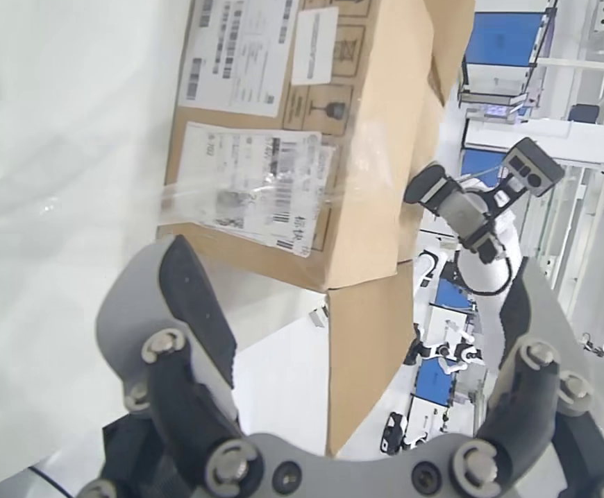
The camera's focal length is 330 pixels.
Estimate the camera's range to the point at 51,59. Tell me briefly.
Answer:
Roughly 20.9 centimetres from the viewpoint.
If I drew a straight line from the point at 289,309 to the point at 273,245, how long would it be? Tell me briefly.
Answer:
Roughly 32.5 centimetres in a straight line.
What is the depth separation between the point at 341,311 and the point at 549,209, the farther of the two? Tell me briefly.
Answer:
It's 638.5 centimetres farther away.
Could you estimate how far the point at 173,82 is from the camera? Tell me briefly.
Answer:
Maybe 28.0 centimetres.
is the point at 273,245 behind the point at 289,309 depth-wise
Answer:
No.
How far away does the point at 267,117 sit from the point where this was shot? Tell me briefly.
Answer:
24.0 centimetres or so.
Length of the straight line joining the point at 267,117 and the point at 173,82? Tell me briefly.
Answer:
Close to 9.8 centimetres.
